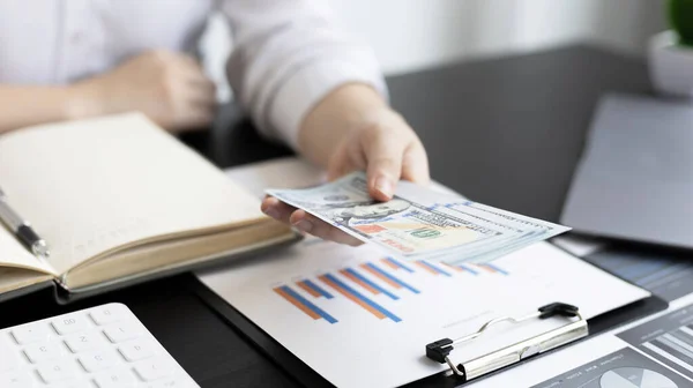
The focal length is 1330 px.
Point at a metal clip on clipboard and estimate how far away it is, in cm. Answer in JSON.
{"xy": [514, 349], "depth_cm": 62.3}
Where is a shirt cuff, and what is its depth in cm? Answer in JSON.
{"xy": [314, 92], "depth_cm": 88.5}
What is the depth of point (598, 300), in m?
0.676
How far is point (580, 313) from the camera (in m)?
0.658
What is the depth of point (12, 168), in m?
0.762
